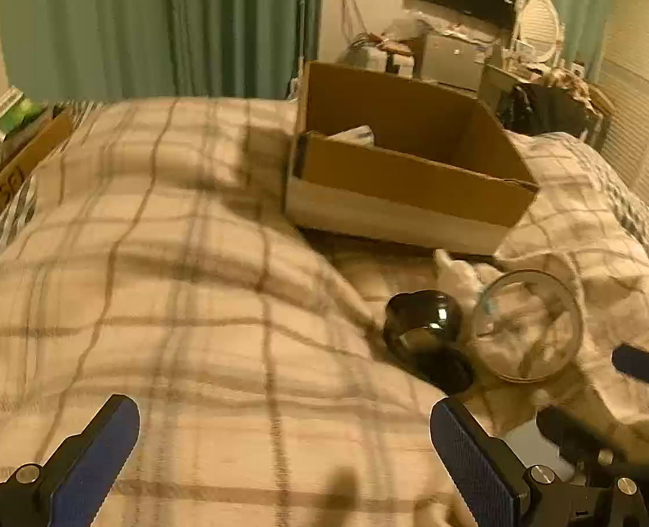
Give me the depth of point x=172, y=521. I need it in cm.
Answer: Approximately 8.1 cm.
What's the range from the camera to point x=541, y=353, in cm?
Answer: 22.1 cm, roughly.
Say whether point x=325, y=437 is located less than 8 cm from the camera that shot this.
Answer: no
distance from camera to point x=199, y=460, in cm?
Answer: Its depth is about 10.4 cm.
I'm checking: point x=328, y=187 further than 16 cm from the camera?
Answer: yes
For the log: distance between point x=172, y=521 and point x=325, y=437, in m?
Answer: Estimated: 0.070 m.
